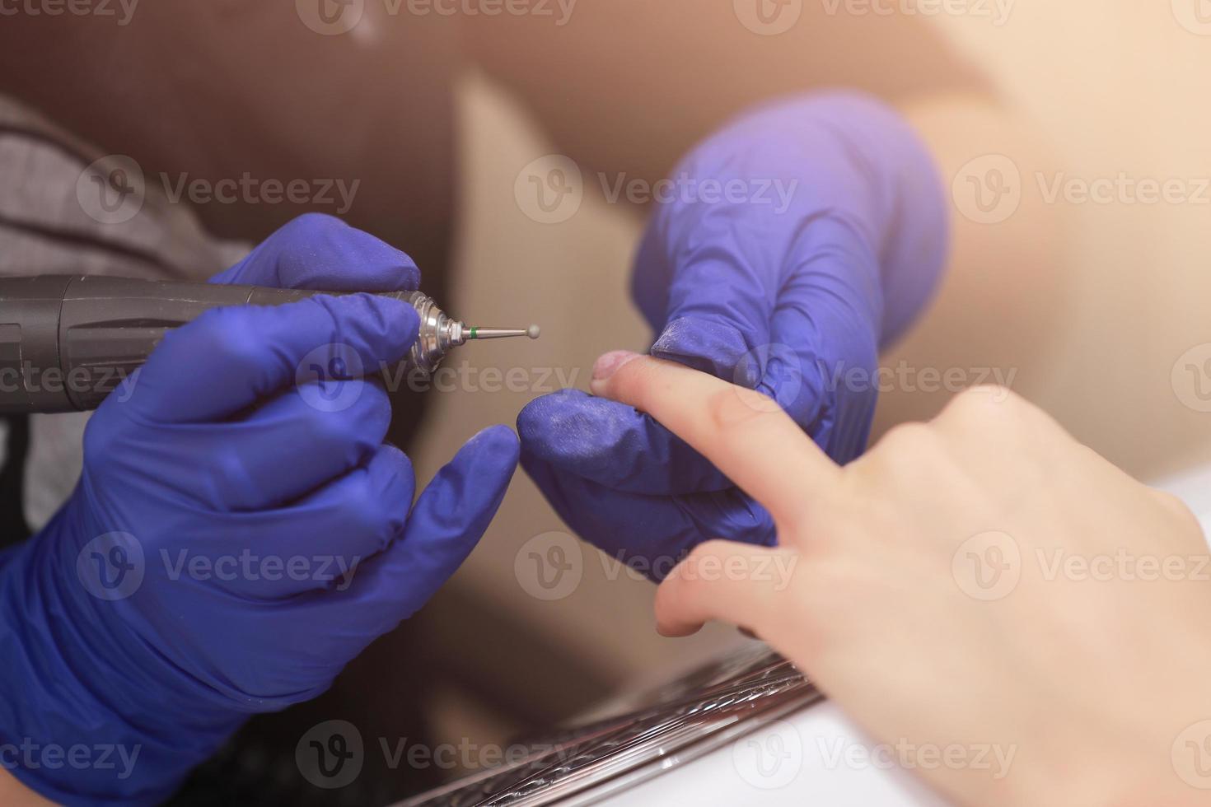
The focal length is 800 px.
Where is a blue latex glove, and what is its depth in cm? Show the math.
Pixel: (755, 314)
Edge pixels: (595, 543), (896, 115)
Size in the image = sqrt((896 - 595)^2 + (543 - 115)^2) = 523 px
Real size ≈ 15.0 cm
Distance = focal length * real size / size in the image = 800 * 15.0 / 523 = 22.9 cm
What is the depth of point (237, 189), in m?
0.266
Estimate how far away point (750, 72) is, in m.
0.294
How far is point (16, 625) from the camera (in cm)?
20.5
